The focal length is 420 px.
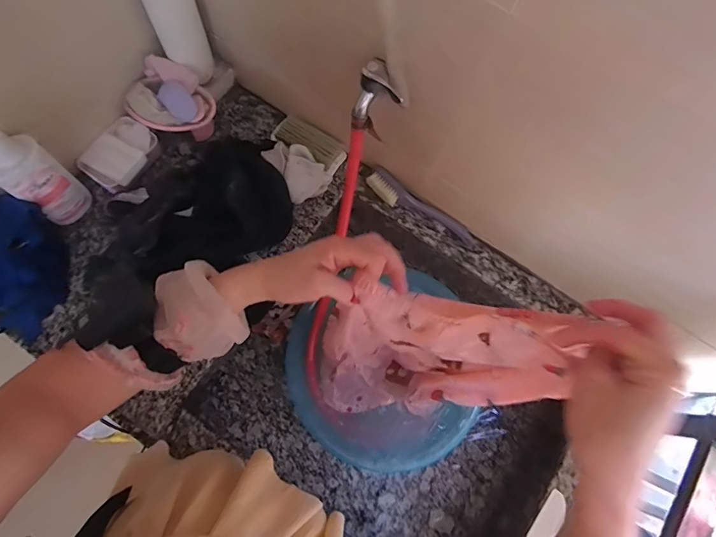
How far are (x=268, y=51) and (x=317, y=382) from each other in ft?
1.961

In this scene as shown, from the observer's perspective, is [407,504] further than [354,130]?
Yes

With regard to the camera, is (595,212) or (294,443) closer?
(595,212)

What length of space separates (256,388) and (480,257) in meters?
0.498

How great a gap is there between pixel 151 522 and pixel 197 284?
0.796ft

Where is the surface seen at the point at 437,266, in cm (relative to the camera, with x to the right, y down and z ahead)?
(16.3, -0.4, 88.2)

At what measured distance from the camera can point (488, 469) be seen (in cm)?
83.7

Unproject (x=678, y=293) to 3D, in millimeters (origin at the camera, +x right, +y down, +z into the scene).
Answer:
(461, 36, 634)

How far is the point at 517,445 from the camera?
848mm

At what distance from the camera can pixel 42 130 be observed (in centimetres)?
65.6

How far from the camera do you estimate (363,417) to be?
2.463 ft

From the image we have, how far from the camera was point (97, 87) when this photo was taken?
0.680 meters

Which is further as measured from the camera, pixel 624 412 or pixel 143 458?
pixel 143 458

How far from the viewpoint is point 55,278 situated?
71.6cm

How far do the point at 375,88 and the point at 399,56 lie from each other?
0.258 feet

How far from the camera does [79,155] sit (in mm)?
731

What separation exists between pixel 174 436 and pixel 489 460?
588 millimetres

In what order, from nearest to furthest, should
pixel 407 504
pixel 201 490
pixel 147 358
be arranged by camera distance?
pixel 147 358 < pixel 201 490 < pixel 407 504

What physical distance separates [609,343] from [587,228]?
409mm

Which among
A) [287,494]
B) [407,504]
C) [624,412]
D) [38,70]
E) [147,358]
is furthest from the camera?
[407,504]

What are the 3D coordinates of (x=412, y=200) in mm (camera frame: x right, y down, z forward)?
(96, -123, 766)

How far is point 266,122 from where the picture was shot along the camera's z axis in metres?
0.808

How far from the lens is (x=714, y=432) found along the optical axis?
1.884 feet
